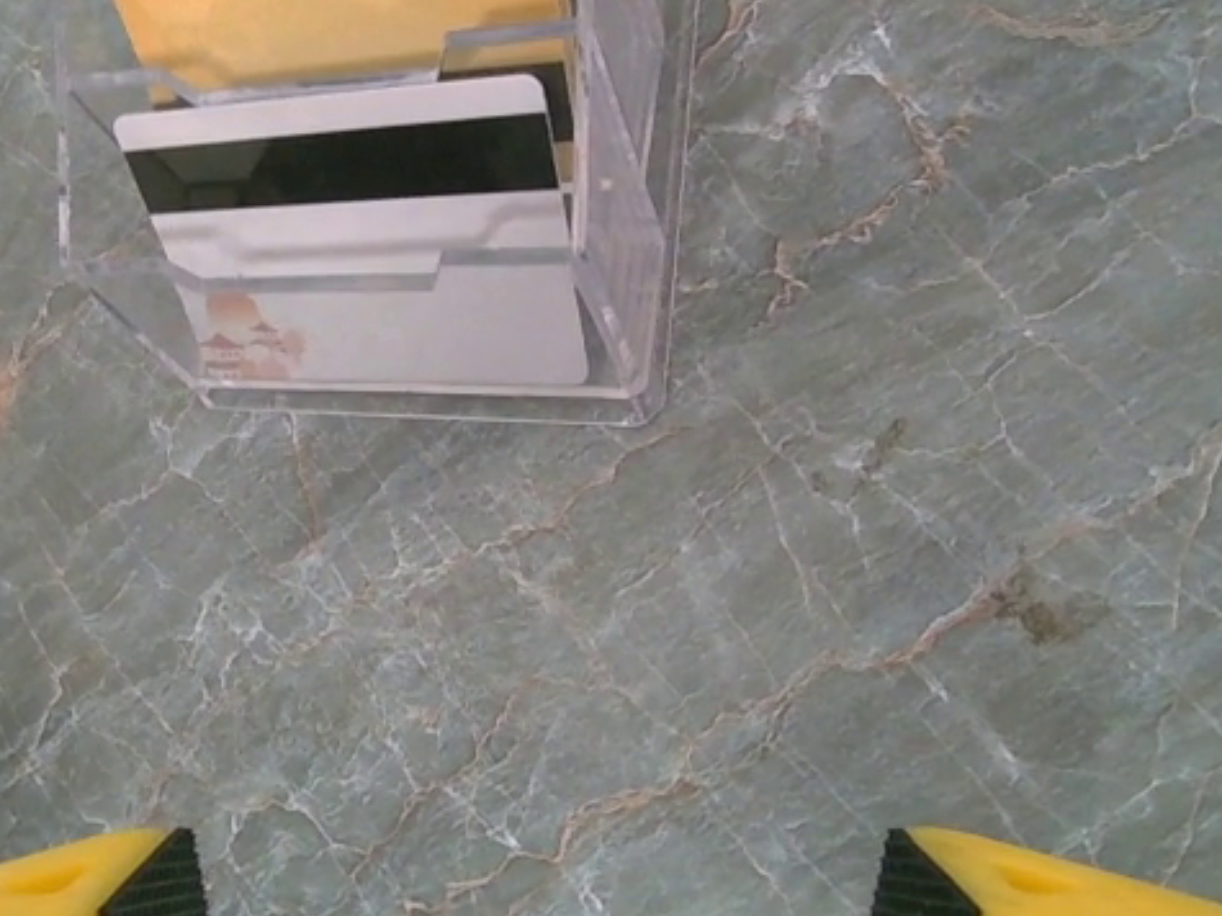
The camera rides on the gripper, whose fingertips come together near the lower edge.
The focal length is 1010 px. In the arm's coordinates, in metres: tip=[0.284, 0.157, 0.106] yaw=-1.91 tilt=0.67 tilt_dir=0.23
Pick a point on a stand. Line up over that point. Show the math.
Stand: at (631, 196)
Where the gripper would land: (741, 743)
Offset right in the image ≈ -0.014 m
Offset up in the image ≈ 0.096 m
Image right, in the arm's axes = (cos(yaw), sin(yaw)) = (cos(-1.91), sin(-1.91)) = (-0.333, -0.943)
Image up, in the arm's axes = (-sin(yaw), cos(yaw)) = (0.943, -0.333)
Move = offset right × image right + offset up × image up = -0.014 × (-0.333, -0.943) + 0.096 × (0.943, -0.333) = (0.095, -0.019) m
Target = tip + move = (0.284, 0.157) + (0.095, -0.019) = (0.379, 0.138) m
Length of the move = √(0.095² + (-0.019)²) = 0.097 m
Already lined up (within 0.02 m)? 0.097 ≥ 0.02, so no
